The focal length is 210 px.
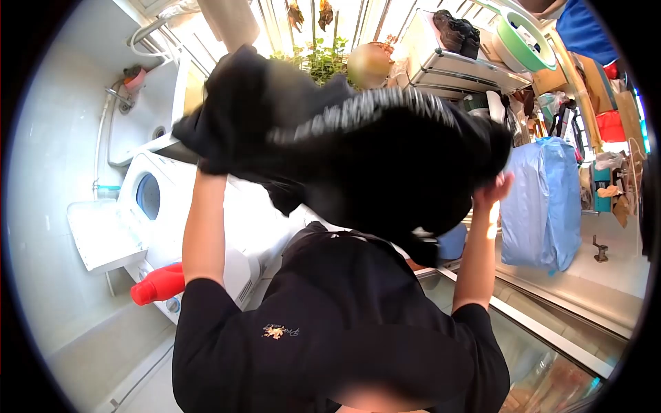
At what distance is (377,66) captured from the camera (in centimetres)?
102.9

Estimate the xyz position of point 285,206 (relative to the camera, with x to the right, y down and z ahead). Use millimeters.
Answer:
(-149, -6, 669)

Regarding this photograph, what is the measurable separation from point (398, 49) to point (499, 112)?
65.0cm

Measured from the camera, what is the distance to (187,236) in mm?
328

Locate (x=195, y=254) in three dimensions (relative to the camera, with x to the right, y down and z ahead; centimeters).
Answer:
(-25.3, 8.7, 32.7)

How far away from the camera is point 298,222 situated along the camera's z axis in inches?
60.31

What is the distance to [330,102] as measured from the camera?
0.25m

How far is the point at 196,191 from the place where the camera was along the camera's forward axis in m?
0.32

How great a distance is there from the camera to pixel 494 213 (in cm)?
36.1

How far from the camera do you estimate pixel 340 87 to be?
253mm

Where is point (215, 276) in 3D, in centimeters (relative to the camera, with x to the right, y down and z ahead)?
(-22.1, 13.0, 34.6)

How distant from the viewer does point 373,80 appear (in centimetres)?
109.5

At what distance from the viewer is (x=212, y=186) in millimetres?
322

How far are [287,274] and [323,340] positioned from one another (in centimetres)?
18.4

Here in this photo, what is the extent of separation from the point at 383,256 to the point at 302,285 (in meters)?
0.18

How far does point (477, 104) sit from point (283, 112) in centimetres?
121.5
